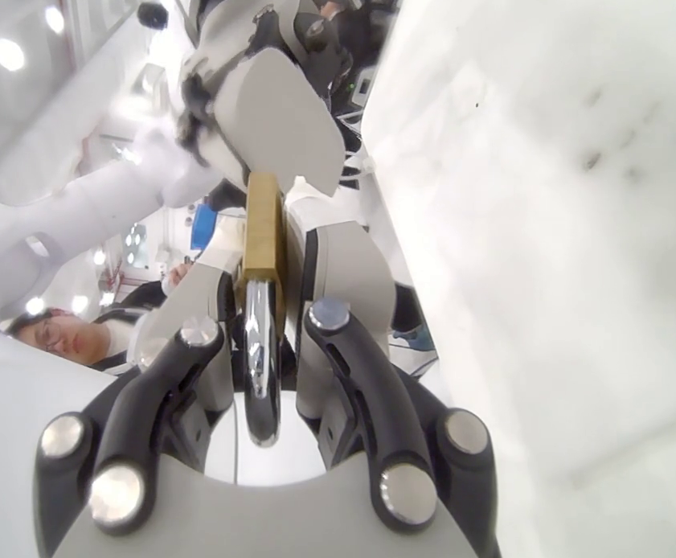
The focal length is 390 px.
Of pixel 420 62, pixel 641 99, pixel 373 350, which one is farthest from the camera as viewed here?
pixel 420 62

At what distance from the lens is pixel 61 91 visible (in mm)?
3915

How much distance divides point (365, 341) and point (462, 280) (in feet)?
0.760

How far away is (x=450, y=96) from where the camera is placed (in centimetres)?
33.2

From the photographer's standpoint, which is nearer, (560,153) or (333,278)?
(333,278)

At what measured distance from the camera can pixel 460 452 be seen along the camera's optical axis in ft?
0.249

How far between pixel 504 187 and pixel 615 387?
0.425 feet

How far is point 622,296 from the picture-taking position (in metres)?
0.183

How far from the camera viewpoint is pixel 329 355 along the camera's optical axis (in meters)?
0.081

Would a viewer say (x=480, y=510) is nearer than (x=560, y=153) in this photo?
Yes

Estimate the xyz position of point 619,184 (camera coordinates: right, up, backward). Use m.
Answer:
(0.127, 0.043, -0.186)

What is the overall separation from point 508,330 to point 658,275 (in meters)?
0.092

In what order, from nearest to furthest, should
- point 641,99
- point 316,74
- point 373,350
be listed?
point 373,350 < point 316,74 < point 641,99

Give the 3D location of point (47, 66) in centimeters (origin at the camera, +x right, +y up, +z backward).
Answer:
(-328.3, 239.6, -364.9)

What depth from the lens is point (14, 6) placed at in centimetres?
303.1

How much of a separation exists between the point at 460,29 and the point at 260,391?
0.355 m

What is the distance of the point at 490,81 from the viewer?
279 millimetres

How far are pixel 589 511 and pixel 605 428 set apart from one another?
1.52 inches

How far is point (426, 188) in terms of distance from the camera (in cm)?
36.1

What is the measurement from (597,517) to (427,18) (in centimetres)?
41.8

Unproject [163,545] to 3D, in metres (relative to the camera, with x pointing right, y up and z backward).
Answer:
(-0.024, -0.038, -0.054)

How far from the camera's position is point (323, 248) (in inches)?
3.76

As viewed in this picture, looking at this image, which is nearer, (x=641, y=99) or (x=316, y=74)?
(x=316, y=74)
